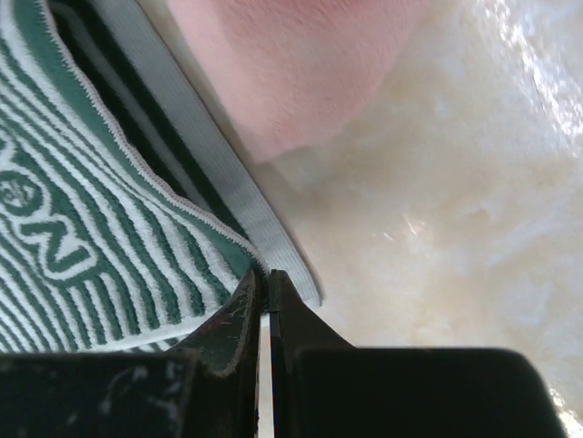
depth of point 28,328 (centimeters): 25.2
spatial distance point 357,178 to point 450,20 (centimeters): 6.4
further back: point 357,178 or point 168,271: point 168,271
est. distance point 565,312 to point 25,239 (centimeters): 27.4
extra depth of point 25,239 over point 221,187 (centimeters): 3.8
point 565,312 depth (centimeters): 16.3
